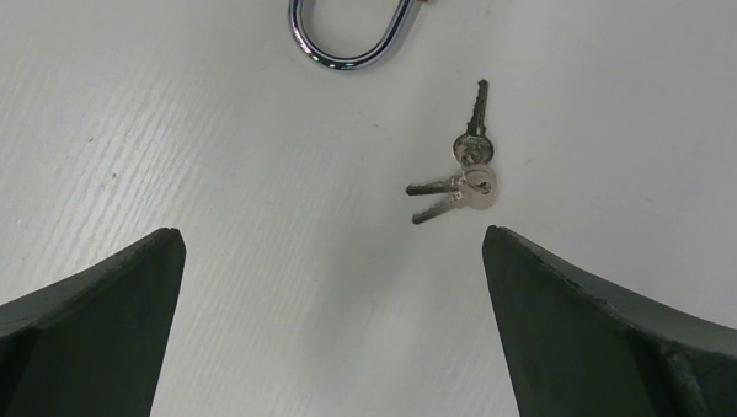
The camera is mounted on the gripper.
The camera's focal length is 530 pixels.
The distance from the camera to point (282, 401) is 10.3 inches.
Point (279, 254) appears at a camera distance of 10.1 inches.
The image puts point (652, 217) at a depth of 10.7 inches.
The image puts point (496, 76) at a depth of 10.3 inches.
